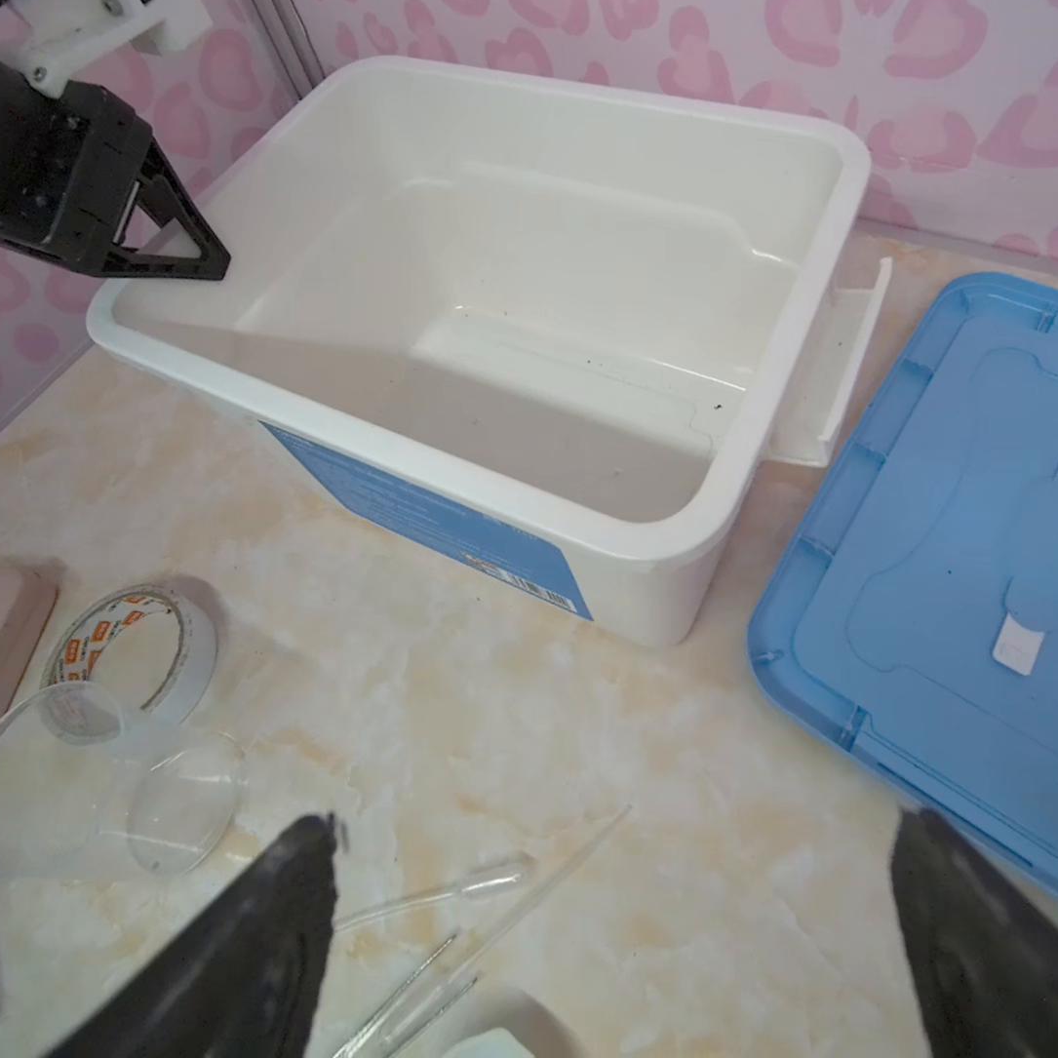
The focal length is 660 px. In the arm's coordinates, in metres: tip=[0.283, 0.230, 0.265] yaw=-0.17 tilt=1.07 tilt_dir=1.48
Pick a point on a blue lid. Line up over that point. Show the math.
Blue lid: pixel (1055, 621)
Going straight down, the gripper lands at: (681, 917)
Error right in the image ~ 0.206 m
Error up in the image ~ 0.121 m
Image right, in the arm's axes = (cos(yaw), sin(yaw)) = (cos(-0.17), sin(-0.17)) = (0.986, -0.169)
Image up, in the arm's axes = (-sin(yaw), cos(yaw)) = (0.169, 0.986)
Move = error right * image right + error up * image up = 0.206 * (0.986, -0.169) + 0.121 * (0.169, 0.986) = (0.224, 0.084) m
Target = tip + move = (0.283, 0.230) + (0.224, 0.084) = (0.507, 0.314) m
Distance to move = sqrt(0.224**2 + 0.084**2) = 0.239 m
Lined up before the move (within 0.02 m)? 0.239 >= 0.02, so no
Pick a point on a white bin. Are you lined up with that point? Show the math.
White bin: pixel (522, 316)
Going straight down, the gripper lands at: (681, 917)
Error right in the image ~ -0.095 m
Error up in the image ~ 0.362 m
Image right, in the arm's axes = (cos(yaw), sin(yaw)) = (cos(-0.17), sin(-0.17)) = (0.986, -0.169)
Image up, in the arm's axes = (-sin(yaw), cos(yaw)) = (0.169, 0.986)
Move = error right * image right + error up * image up = -0.095 * (0.986, -0.169) + 0.362 * (0.169, 0.986) = (-0.032, 0.373) m
Target = tip + move = (0.283, 0.230) + (-0.032, 0.373) = (0.251, 0.603) m
Distance to move = sqrt((-0.032)**2 + 0.373**2) = 0.374 m
Lined up (within 0.02 m)? 0.374 >= 0.02, so no
